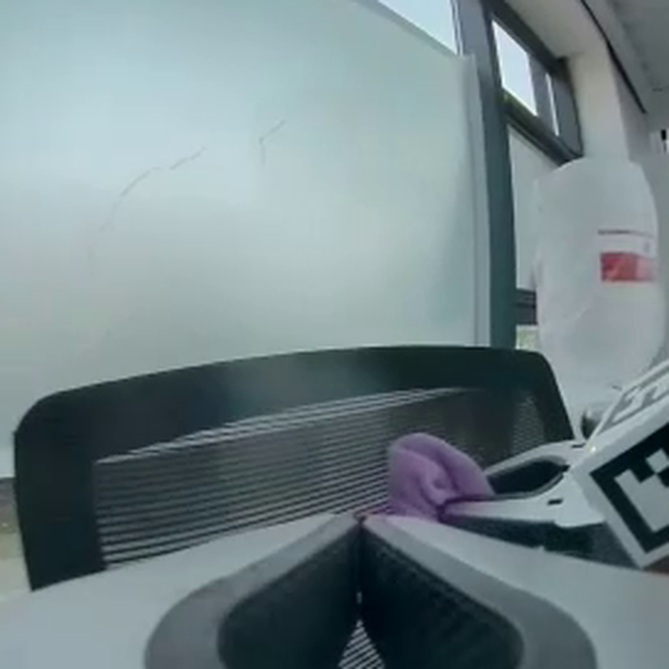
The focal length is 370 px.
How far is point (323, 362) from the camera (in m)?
0.29
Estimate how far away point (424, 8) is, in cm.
118.5
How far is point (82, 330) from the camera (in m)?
0.57
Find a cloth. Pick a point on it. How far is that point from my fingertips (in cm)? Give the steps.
Where the fingertips would meet: at (378, 497), depth ≈ 11.0 cm
Cloth: at (431, 473), depth ≈ 26.1 cm
Forward = object depth - fingertip depth = 26.1 - 11.0 = 15.1 cm
Right of the fingertips ≈ 5.0 cm
Down from the fingertips ≈ 5.5 cm
Distance = √(forward² + right² + down²) = √(15.1² + 5.0² + 5.5²) = 16.8 cm
